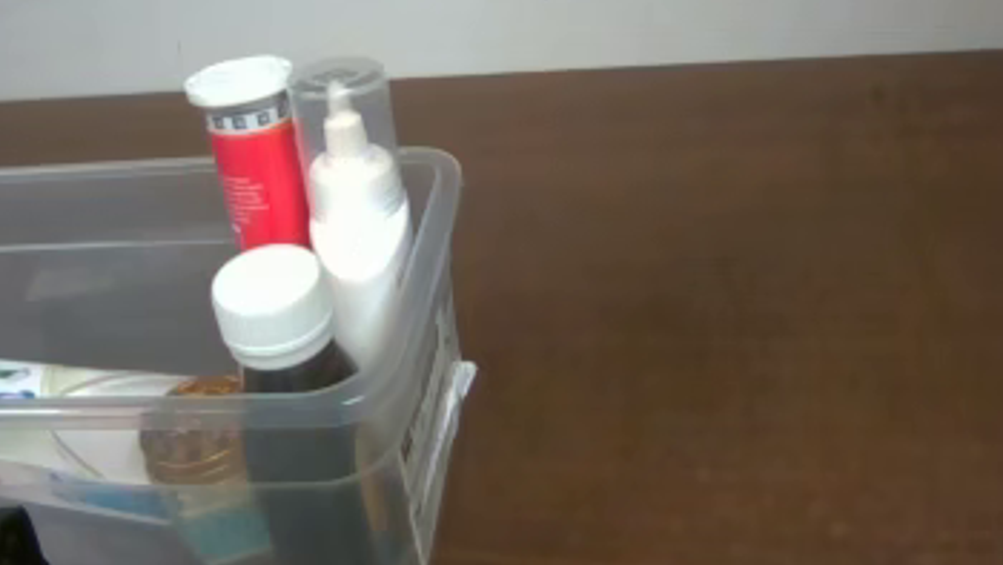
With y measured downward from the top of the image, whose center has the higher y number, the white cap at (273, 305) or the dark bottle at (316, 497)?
The dark bottle.
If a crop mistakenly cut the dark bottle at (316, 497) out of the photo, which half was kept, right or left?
Right.
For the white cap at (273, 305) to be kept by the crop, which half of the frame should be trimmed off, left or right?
Right.
